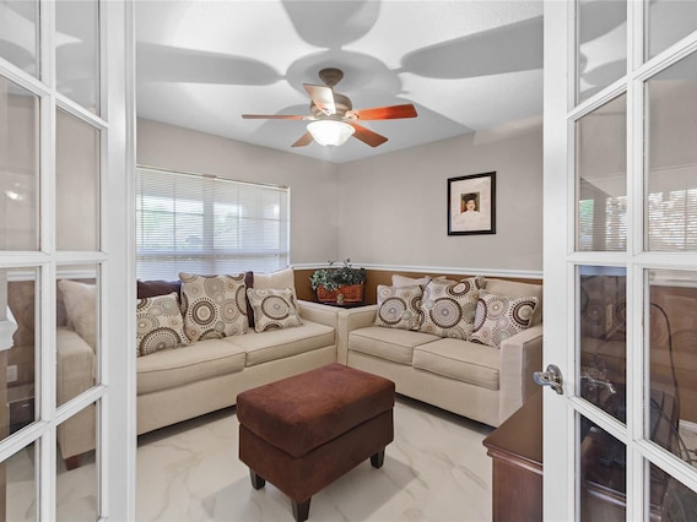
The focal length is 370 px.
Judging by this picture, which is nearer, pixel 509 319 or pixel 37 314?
pixel 37 314

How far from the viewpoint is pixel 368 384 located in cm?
207

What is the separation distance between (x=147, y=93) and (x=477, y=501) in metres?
3.34

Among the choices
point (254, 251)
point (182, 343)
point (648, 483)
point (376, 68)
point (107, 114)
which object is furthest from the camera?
point (254, 251)

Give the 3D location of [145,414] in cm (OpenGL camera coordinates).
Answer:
(-127, -96, -234)

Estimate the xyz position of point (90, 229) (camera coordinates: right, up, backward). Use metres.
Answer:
(-0.57, 0.07, -0.83)

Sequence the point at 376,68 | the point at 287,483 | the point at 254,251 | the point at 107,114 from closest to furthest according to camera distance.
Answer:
1. the point at 107,114
2. the point at 287,483
3. the point at 376,68
4. the point at 254,251

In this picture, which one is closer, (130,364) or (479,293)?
(130,364)

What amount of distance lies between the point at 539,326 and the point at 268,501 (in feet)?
7.07

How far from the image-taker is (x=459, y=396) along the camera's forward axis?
2619 mm

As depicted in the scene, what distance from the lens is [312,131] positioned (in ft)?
8.25

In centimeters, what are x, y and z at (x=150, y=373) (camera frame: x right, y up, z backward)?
(-125, -71, -236)

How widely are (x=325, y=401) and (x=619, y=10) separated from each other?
1.77 m

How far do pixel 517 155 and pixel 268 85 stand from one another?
7.35 ft

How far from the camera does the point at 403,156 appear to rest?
4.24m

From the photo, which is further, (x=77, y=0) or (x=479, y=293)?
(x=479, y=293)

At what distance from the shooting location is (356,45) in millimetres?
2093

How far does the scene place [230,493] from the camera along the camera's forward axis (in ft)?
6.21

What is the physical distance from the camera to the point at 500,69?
92.4 inches

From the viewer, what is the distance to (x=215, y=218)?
382 cm

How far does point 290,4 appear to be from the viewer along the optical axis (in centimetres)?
176

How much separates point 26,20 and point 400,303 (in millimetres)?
3141

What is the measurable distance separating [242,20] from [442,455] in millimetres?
2651
